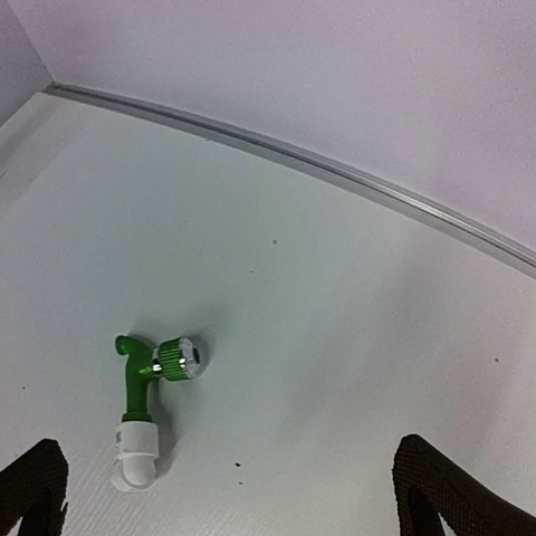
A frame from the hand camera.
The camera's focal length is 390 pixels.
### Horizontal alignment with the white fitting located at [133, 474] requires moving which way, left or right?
Left

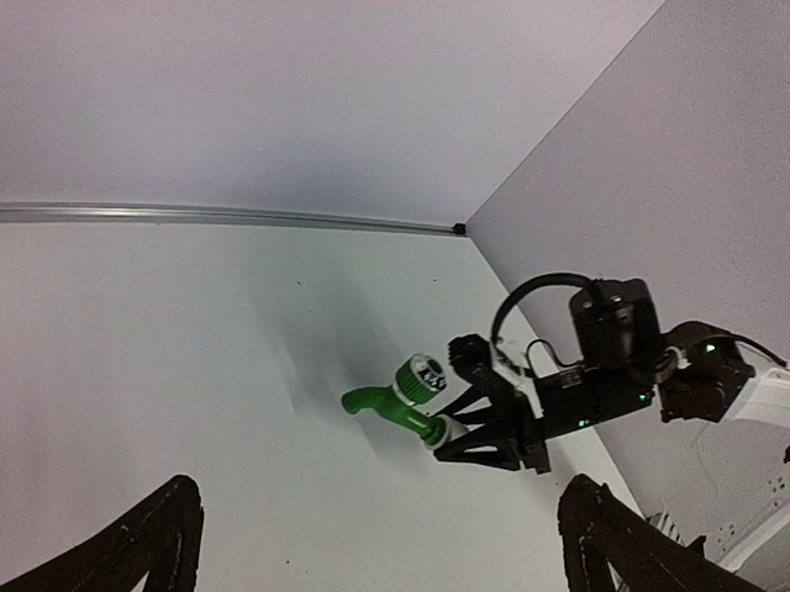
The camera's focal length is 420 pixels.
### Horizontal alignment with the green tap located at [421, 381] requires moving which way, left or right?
Right

